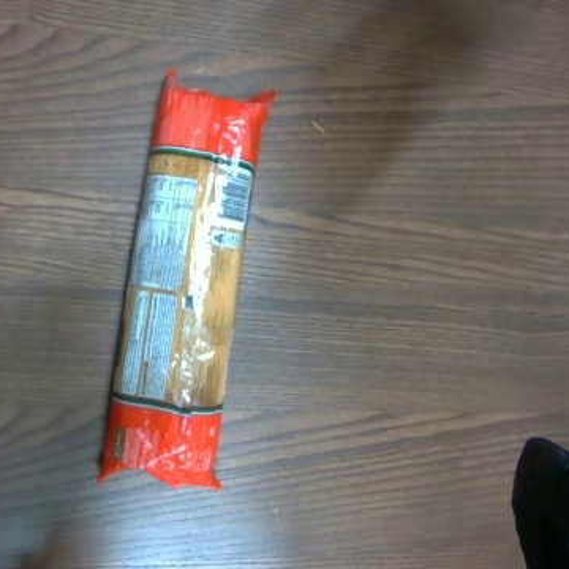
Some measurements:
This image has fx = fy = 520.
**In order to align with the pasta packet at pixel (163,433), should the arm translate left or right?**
Left, I think.

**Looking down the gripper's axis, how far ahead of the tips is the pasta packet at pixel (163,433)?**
20.7 cm in the pointing direction.

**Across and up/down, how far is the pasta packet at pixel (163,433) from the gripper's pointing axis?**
Move the gripper 5.1 cm left and 17.9 cm down.

